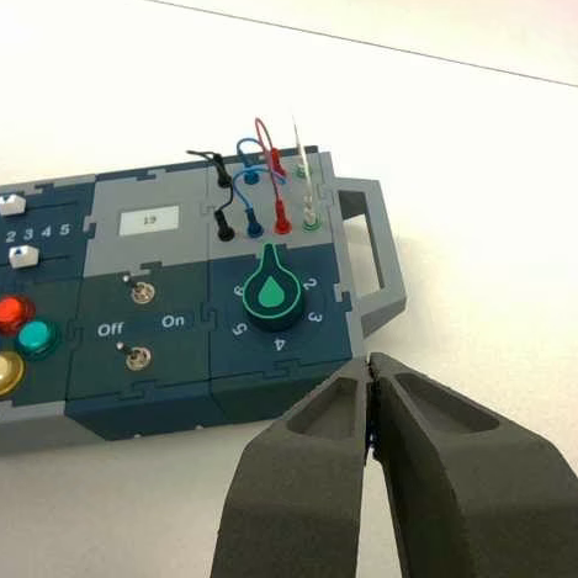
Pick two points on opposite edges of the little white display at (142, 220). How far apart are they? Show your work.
Real size ≈ 4.9 cm
Opposite edges: (120, 224), (178, 216)
Size in pixels = sqrt((178 - 120)^2 + (224 - 216)^2) = 59 px
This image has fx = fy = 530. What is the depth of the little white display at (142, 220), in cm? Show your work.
Distance = focal length * real size / size in pixels = 530 * 4.9 / 59 = 44.0 cm
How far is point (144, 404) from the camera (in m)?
0.359
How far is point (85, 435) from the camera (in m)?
0.390
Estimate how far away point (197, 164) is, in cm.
46.7
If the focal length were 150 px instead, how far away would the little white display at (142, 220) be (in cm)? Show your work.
Distance = focal length * real size / size in pixels = 150 * 4.9 / 59 = 12.5 cm
